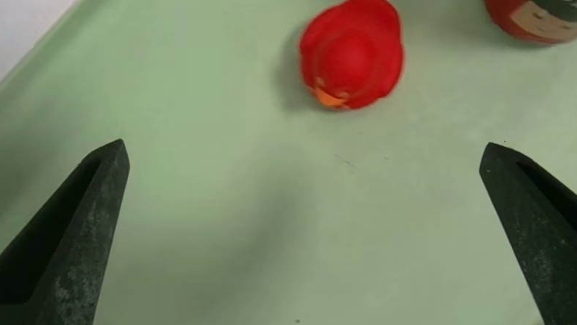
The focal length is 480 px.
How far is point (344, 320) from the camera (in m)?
0.226
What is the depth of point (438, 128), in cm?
22.3
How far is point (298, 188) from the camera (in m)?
0.228
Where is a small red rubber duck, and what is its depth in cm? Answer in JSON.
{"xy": [352, 37], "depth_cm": 18.7}
